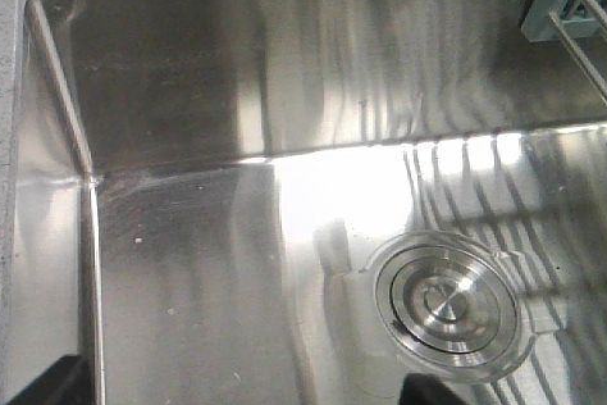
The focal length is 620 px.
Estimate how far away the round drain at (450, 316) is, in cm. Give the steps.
True size ≈ 11.0 cm
Endpoints: (427, 240), (467, 367)
Size in pixels = sqrt((467 - 427)^2 + (367 - 240)^2) = 133 px
Distance from the camera = focal length * true size / size in pixels = 620 * 11.0 / 133 = 51.3 cm
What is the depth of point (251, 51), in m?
0.47
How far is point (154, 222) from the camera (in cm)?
52.6
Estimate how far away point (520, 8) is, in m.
0.49
